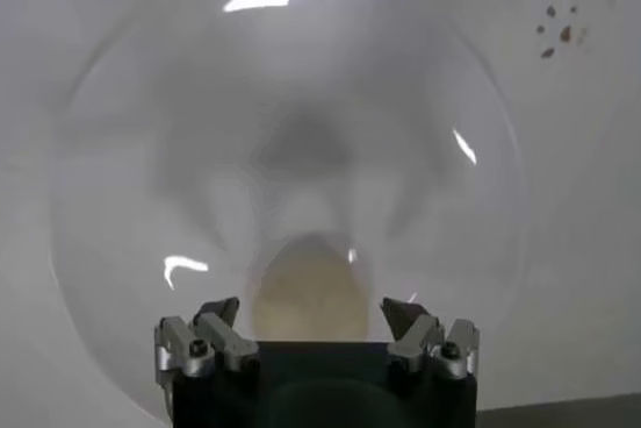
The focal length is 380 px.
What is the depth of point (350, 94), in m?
0.262
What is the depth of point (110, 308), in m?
0.264
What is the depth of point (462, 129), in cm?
26.6
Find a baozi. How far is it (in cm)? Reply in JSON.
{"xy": [309, 291], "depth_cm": 27.9}
